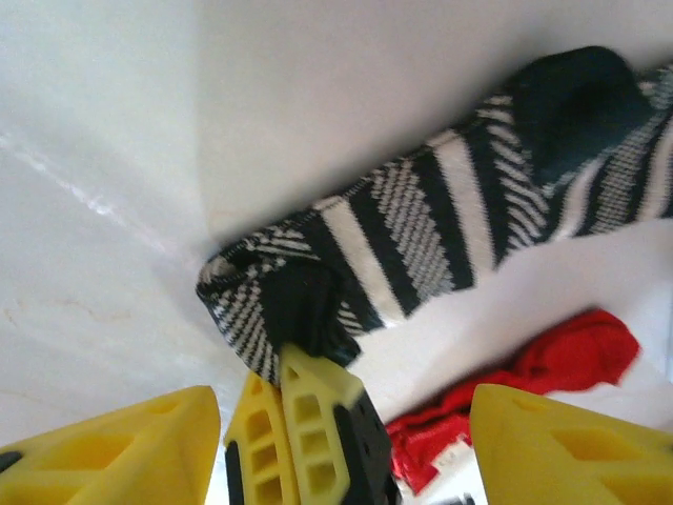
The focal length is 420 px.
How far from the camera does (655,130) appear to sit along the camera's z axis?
17.4cm

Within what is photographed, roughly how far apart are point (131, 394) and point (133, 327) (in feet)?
0.13

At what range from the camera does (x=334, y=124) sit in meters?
0.13

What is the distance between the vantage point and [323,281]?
0.513 feet

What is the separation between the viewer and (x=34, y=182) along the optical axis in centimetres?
11.3

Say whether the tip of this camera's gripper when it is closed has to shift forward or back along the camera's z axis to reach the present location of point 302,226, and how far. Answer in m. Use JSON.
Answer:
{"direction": "forward", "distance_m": 0.051}

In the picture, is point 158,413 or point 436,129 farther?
point 436,129

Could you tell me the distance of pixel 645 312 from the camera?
1.037ft

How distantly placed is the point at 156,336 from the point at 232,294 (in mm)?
46

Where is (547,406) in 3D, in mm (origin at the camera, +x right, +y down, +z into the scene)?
(40, 29, 77)

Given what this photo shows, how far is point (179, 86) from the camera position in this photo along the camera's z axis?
111mm

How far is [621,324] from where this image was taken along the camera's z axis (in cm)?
27.8

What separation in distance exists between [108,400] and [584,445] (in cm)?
17.7

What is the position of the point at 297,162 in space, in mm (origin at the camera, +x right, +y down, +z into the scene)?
(-13, -30, 137)

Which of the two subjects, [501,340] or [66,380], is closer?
[66,380]

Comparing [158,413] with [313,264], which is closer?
[158,413]

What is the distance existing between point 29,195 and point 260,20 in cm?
8.0

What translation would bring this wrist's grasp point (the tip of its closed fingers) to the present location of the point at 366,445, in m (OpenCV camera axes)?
(0.009, 0.035, 0.055)

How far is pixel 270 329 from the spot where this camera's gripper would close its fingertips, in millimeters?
67

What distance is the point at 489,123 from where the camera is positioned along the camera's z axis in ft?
0.47

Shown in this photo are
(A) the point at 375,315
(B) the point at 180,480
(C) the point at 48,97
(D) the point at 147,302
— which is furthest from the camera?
(A) the point at 375,315

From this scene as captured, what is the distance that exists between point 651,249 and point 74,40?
311 millimetres

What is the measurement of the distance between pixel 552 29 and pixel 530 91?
2.2 centimetres

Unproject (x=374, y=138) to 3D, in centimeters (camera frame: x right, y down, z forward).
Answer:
(1.3, -3.9, 14.2)

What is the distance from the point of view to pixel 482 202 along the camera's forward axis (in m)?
0.16

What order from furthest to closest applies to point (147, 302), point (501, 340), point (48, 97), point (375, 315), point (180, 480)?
point (501, 340), point (375, 315), point (147, 302), point (48, 97), point (180, 480)

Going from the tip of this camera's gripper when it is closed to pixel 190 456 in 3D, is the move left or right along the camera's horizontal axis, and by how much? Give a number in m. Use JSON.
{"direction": "left", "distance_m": 0.030}
